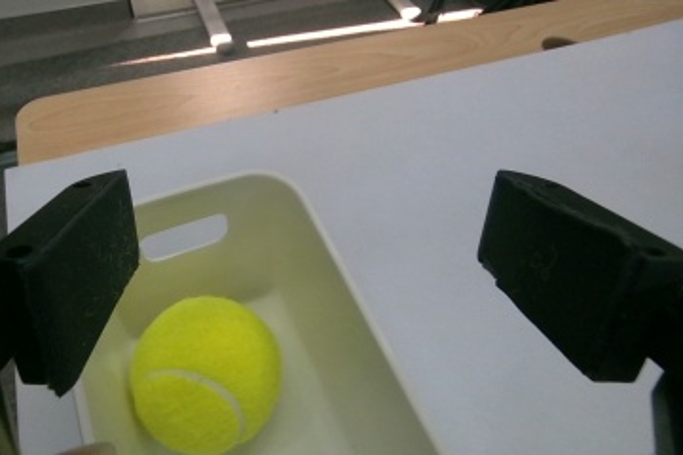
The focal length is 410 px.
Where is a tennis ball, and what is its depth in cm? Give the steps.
Pixel: (203, 372)
Edges: (128, 375), (279, 375)
Apparent span = 279 − 128 = 151 px
Real span ≈ 6.2 cm
Distance = focal length × real span / apparent span = 410 × 6.2 / 151 = 16.8 cm
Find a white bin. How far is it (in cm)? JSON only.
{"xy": [355, 313], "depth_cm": 14.9}
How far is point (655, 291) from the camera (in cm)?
6.3
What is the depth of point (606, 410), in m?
0.217
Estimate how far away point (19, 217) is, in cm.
26.9
